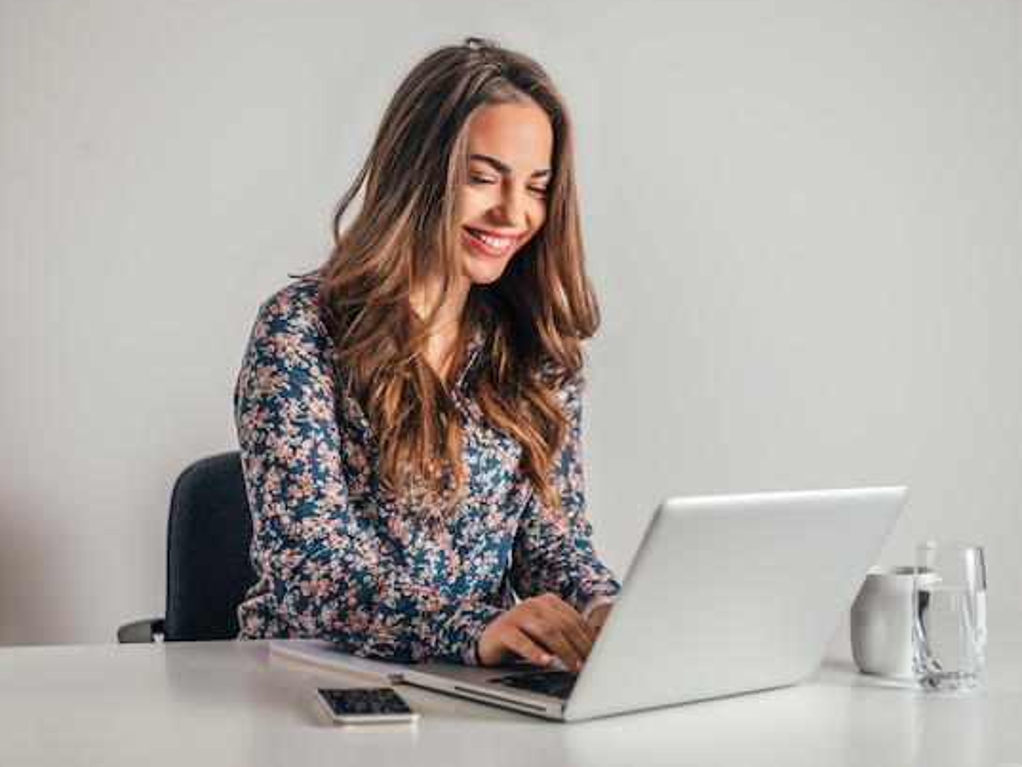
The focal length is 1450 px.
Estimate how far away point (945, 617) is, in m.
1.504
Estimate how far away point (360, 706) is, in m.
1.351
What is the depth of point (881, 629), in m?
1.610
